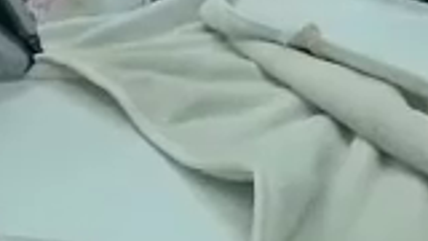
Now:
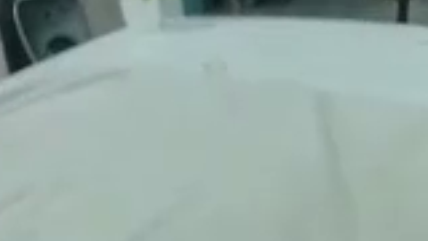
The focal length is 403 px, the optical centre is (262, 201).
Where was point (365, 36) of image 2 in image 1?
out of view
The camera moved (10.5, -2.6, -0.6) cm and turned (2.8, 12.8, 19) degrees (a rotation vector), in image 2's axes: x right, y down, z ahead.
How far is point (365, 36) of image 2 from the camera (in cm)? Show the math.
Same point in image 1: out of view, so can't triangulate
Estimated depth ≈ 50.8 cm
